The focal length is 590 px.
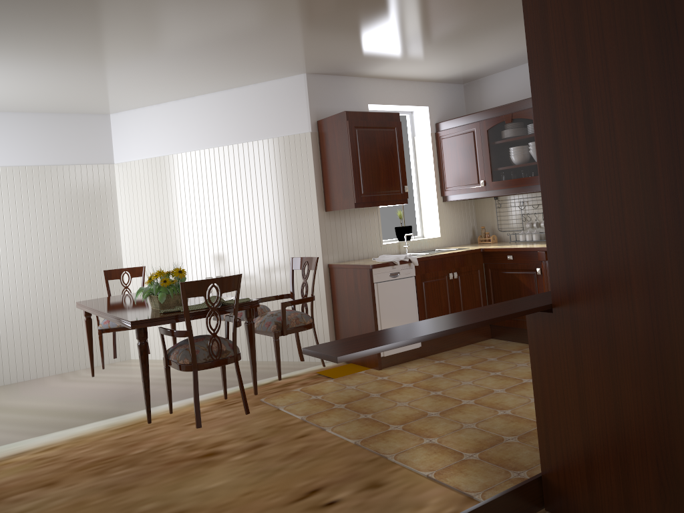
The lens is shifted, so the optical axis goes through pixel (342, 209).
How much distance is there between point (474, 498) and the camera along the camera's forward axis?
2.41 m

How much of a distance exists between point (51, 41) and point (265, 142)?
195cm

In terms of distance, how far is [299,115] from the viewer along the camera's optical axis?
16.6 feet

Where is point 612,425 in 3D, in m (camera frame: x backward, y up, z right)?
(-1.99, -0.73, 0.91)

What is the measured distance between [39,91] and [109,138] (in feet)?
3.67

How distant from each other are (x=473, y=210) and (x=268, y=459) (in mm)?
3693

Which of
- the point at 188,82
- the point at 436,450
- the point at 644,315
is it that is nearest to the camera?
the point at 644,315

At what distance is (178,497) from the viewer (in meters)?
2.67

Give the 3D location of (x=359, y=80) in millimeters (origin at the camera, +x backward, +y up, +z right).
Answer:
(-5330, 1162, 154)

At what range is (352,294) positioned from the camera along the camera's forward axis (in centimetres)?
474

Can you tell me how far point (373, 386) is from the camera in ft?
13.5

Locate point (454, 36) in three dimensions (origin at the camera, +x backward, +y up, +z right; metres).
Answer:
(-4.35, 1.27, 0.83)

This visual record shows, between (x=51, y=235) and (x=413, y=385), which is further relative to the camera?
(x=51, y=235)

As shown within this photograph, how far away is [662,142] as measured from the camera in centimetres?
179

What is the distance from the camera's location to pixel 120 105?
18.2 feet

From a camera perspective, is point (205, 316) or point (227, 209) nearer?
point (205, 316)

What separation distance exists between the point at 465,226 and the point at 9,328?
4374 mm

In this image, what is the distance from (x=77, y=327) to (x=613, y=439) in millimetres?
4992

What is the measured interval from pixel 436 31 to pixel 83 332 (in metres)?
4.23

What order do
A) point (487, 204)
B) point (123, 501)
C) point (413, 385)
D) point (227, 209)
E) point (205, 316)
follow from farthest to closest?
point (487, 204)
point (227, 209)
point (413, 385)
point (205, 316)
point (123, 501)

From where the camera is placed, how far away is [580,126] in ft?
6.62

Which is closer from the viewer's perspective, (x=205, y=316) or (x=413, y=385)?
(x=205, y=316)

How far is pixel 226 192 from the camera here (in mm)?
5357
